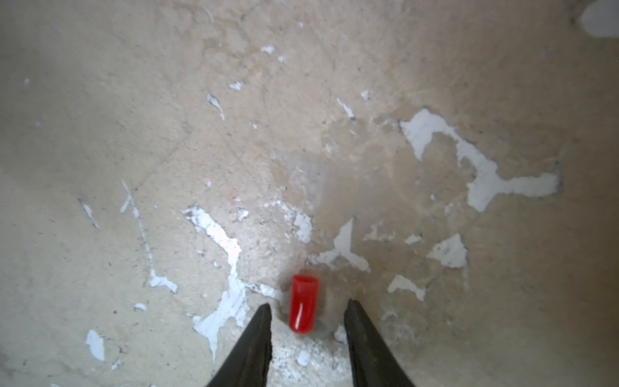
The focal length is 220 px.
The spot at x=143, y=40 is at a depth of 10.1 cm.
Comparing how far the spot at x=259, y=103 and the spot at x=162, y=344 are from the camera, the nearer is the spot at x=259, y=103.
From the viewpoint of this photo, the spot at x=465, y=163 is 8.7 cm away.
The distance from the camera to the spot at x=197, y=43 comes out to 9.7 cm.
The distance from the camera to the spot at x=124, y=21 comes out to 10.1 cm.
